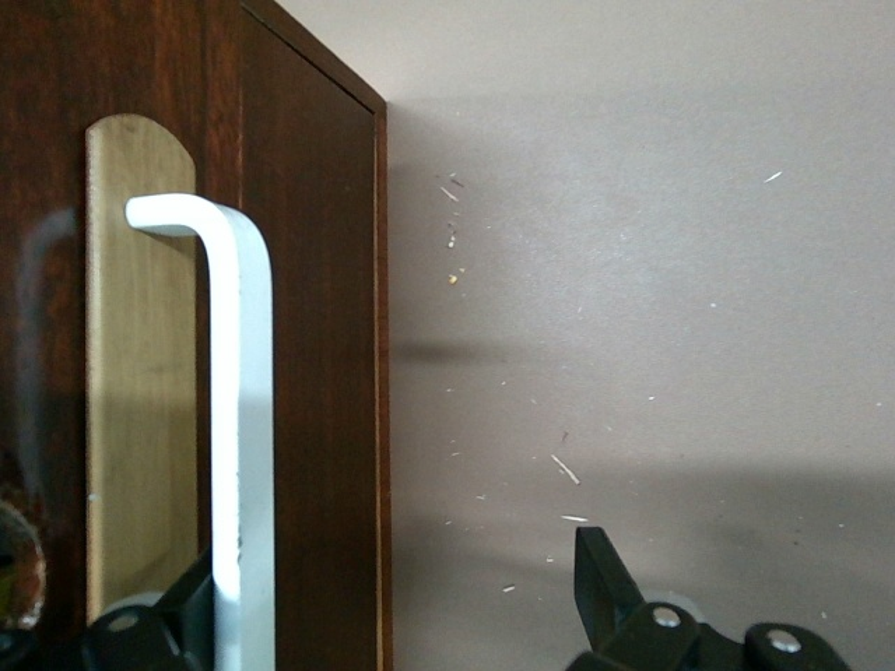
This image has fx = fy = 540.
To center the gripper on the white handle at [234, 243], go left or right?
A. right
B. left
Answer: B.
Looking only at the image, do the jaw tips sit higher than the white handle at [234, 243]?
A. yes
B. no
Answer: B.
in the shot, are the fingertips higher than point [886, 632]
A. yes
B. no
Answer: A.
